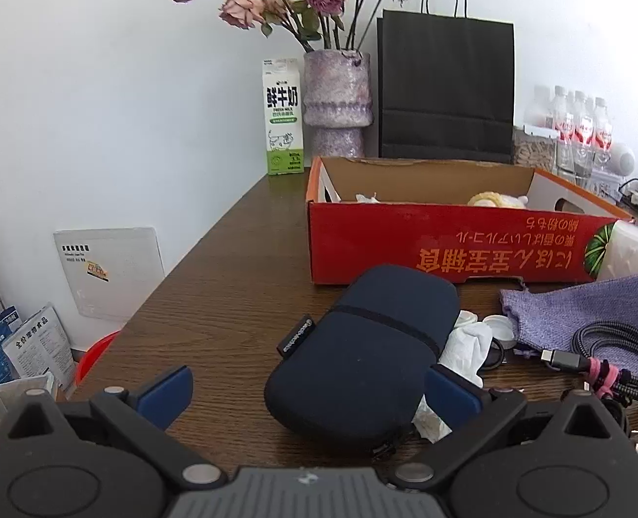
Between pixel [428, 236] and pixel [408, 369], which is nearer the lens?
Pixel [408, 369].
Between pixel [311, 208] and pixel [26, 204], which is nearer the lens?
Pixel [311, 208].
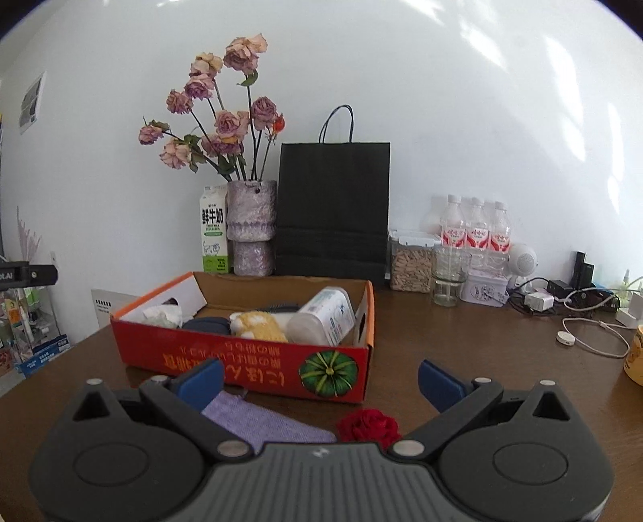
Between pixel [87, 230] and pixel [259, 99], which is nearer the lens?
Pixel [259, 99].
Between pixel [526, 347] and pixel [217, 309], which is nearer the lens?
Pixel [526, 347].
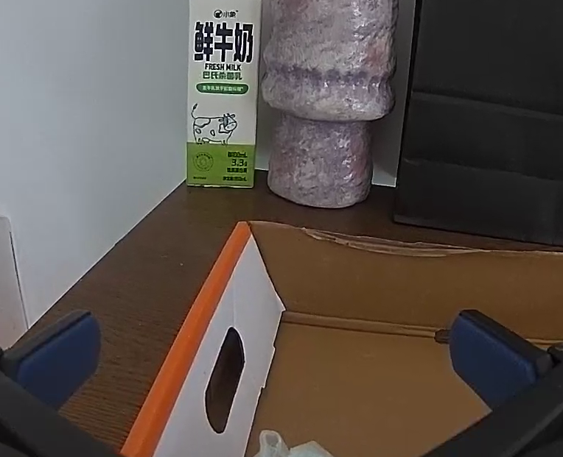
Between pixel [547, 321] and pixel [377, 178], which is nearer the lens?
Pixel [547, 321].
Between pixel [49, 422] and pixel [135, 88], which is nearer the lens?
Pixel [49, 422].
